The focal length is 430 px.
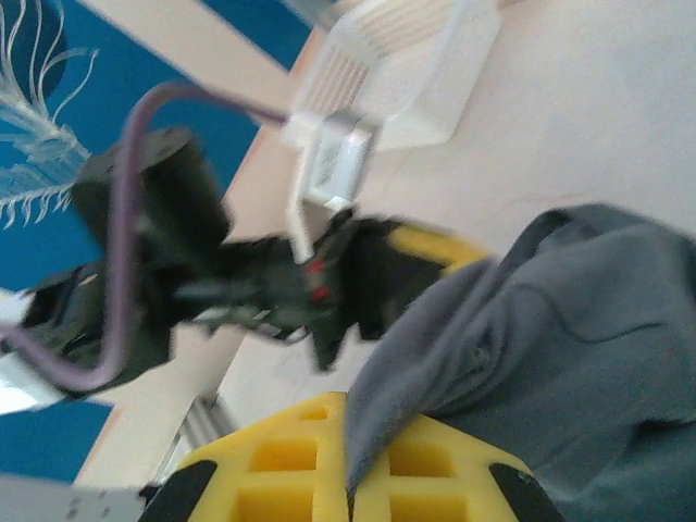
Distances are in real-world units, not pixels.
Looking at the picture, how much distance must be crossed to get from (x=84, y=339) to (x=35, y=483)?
0.251 metres

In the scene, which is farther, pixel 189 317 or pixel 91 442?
pixel 91 442

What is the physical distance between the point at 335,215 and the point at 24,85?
57.0 cm

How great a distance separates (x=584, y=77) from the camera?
1.400 ft

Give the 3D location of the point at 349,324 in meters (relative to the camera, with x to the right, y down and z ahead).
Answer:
(0.002, 0.034, 0.230)

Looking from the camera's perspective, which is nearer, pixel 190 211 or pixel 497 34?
pixel 190 211

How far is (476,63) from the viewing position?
0.537m

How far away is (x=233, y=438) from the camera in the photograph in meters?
0.071

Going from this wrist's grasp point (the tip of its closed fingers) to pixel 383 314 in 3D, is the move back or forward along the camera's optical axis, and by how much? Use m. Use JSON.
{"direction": "forward", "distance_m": 0.143}

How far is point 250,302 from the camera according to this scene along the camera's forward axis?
24.2cm

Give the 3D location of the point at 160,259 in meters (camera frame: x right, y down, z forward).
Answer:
(-0.102, -0.001, 0.234)

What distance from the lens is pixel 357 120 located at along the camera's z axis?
0.673ft

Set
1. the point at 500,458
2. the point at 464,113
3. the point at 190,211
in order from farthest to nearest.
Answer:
1. the point at 464,113
2. the point at 190,211
3. the point at 500,458

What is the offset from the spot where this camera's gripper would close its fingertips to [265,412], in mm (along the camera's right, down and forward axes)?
(-113, 178, 501)

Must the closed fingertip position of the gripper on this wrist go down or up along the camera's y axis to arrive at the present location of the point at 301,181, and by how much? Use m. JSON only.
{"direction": "up", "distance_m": 0.073}

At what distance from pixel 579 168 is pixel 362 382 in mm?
382

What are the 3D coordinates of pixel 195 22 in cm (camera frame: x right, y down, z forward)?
(-23.7, -37.5, 66.6)

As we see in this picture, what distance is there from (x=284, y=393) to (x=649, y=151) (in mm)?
488

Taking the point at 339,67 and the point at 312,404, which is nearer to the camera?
the point at 312,404

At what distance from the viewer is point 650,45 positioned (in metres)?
0.386

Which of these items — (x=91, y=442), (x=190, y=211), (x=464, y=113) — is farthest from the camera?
(x=91, y=442)

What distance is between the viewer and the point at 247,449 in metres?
0.067

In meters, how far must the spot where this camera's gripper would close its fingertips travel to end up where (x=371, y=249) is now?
0.140

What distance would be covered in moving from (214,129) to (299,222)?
55.9 centimetres

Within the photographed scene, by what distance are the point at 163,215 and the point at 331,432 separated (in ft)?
0.572

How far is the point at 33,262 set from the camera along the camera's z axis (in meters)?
0.599

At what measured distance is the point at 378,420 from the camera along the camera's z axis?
0.077 metres
